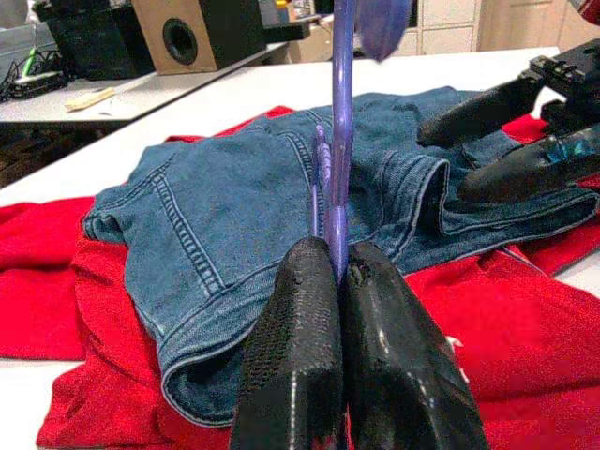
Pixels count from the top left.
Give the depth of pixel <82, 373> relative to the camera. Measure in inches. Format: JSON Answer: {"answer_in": 8.5}
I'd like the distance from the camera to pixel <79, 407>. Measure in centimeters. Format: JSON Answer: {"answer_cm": 20.9}
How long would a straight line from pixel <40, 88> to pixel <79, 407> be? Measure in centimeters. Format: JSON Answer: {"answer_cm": 117.1}
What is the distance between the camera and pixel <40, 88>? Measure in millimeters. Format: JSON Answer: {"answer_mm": 1074}
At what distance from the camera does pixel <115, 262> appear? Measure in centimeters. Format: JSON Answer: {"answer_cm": 27.0}
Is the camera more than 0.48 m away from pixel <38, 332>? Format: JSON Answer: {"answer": false}
